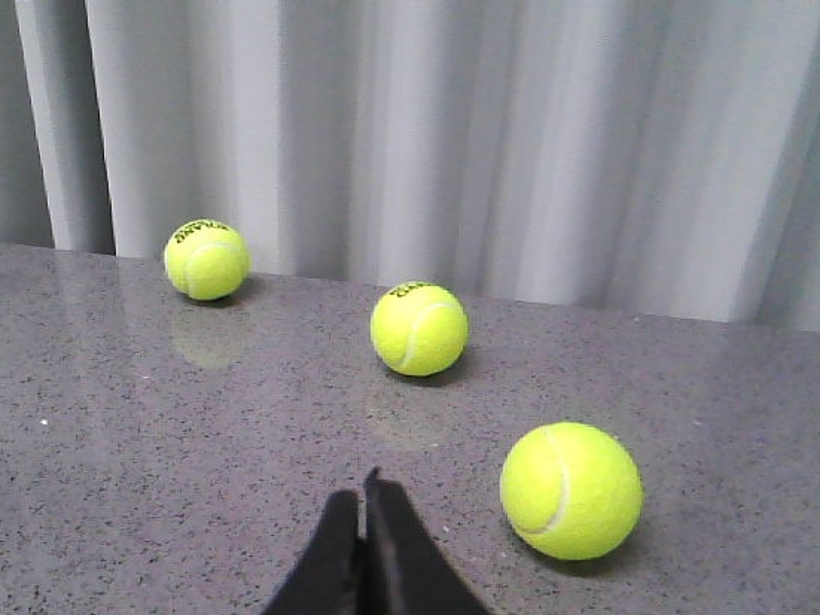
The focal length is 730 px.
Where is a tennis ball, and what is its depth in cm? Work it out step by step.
Location: (572, 490)
Edge pixels: (500, 491), (642, 491)
Span in the image = 642 - 500 = 142 px
Physical span ~ 6.7 cm
Distance from the camera = focal length * physical span / span in the image = 730 * 6.7 / 142 = 34.4 cm
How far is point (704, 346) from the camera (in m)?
0.58
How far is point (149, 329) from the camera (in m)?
0.57
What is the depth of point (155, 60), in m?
0.63
